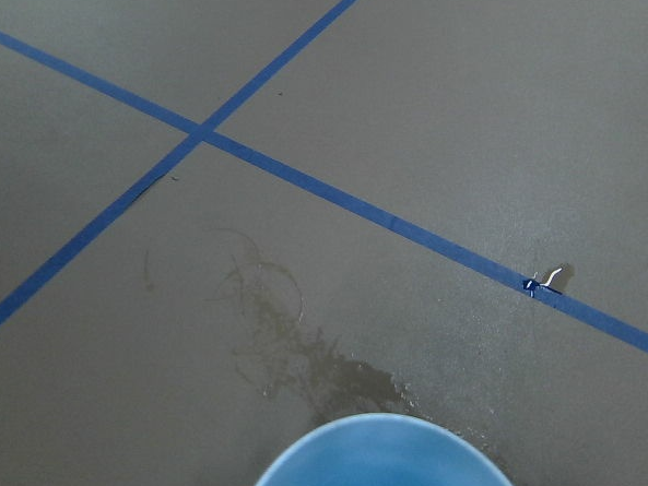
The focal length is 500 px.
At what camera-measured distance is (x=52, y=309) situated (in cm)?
24.6

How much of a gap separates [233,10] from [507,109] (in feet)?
0.728

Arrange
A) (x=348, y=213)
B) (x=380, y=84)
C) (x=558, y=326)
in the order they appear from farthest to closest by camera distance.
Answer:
1. (x=380, y=84)
2. (x=348, y=213)
3. (x=558, y=326)

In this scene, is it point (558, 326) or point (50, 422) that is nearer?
point (50, 422)

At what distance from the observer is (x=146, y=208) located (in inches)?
11.07

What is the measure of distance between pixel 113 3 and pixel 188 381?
1.050ft

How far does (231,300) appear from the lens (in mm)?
250

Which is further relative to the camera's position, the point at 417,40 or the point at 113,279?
the point at 417,40

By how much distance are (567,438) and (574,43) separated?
0.963 feet

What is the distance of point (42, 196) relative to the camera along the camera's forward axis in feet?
0.935

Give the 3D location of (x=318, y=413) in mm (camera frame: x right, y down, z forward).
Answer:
(-2, 74, 220)

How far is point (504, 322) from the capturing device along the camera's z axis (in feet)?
0.805

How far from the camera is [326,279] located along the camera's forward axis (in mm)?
257

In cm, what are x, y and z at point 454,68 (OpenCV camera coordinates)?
(9.2, -12.4, 35.5)

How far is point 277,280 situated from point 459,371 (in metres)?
0.098

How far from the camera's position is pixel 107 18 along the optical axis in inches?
15.08

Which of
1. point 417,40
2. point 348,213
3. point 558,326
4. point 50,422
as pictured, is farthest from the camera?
point 417,40

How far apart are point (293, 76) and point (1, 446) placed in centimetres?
26.7

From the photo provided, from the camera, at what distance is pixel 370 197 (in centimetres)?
28.8

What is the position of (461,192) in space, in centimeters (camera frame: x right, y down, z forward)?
(8.0, -2.9, 29.1)

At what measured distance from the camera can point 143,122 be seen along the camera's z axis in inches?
12.57

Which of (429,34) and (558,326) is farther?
(429,34)

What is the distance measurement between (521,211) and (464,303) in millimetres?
72
